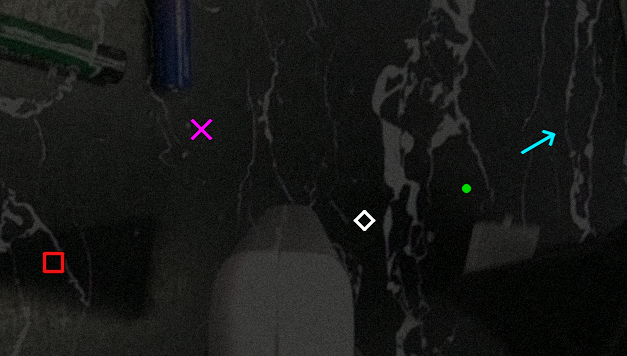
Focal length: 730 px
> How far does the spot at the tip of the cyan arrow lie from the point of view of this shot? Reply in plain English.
About 36.2 cm from the camera.
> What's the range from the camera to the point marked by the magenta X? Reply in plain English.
It's about 23.8 cm away.
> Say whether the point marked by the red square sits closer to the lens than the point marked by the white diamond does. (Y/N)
Y
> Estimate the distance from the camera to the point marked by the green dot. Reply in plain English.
Somewhere near 32.5 cm.
